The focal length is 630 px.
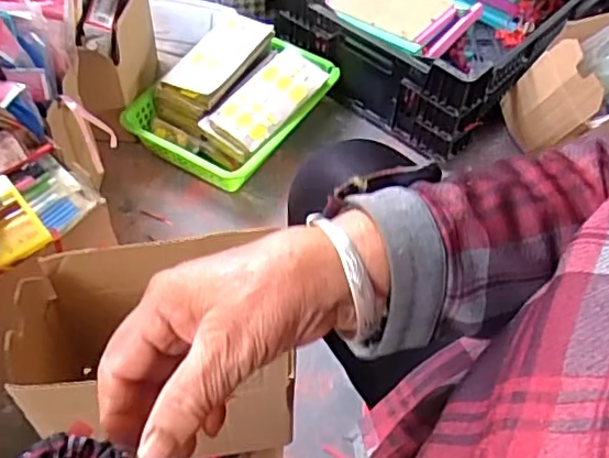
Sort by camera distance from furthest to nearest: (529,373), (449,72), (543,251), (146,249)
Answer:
(449,72) → (146,249) → (543,251) → (529,373)

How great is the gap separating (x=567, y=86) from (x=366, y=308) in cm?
80.5

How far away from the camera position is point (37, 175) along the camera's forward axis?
742 millimetres

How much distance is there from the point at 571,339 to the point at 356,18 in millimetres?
916

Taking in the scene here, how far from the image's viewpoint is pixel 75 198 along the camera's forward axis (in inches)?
29.30

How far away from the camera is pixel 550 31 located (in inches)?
41.65

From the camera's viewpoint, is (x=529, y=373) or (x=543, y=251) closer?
(x=529, y=373)

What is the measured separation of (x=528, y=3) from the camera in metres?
1.25

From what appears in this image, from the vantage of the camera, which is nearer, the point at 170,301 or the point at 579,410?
the point at 579,410

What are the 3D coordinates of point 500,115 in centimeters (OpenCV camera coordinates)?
(36.2, -21.0, 113.7)

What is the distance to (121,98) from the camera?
1032 millimetres

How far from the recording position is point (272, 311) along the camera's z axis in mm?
265

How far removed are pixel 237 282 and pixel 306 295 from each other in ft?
0.10

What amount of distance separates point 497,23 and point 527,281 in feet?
3.58

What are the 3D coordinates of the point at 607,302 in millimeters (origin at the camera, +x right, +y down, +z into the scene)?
(115, 27, 234)

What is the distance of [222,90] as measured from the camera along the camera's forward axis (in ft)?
3.29

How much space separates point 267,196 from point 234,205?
0.06 meters

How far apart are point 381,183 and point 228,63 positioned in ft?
2.54

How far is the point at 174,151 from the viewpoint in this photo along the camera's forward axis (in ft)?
3.27

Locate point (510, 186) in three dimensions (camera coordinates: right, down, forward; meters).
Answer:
(0.105, -0.022, 0.315)

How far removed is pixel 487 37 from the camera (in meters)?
1.27

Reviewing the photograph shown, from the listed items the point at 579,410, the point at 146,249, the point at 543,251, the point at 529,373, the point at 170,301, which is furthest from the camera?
the point at 146,249
